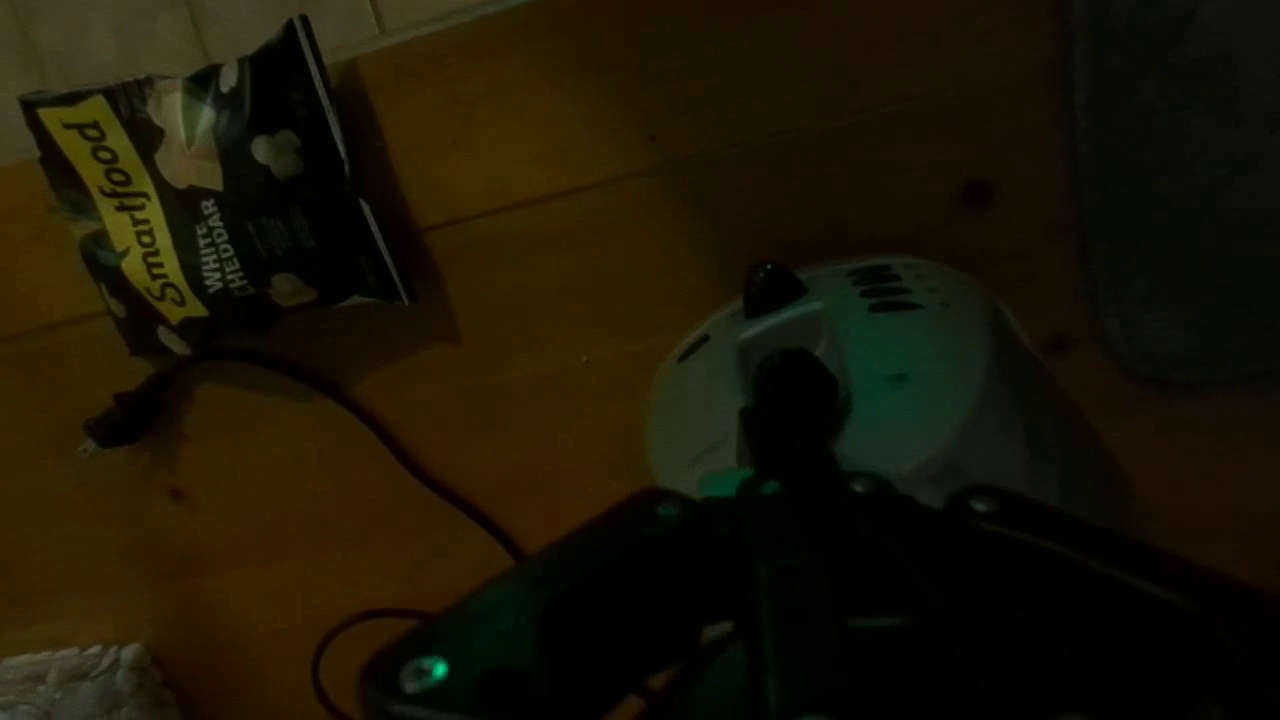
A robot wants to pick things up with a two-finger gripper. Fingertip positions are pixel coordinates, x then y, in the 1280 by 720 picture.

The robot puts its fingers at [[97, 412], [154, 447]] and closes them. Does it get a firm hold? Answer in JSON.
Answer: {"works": true}

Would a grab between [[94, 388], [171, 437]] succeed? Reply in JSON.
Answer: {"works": true}

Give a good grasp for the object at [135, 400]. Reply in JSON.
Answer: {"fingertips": [[106, 382], [171, 419]]}

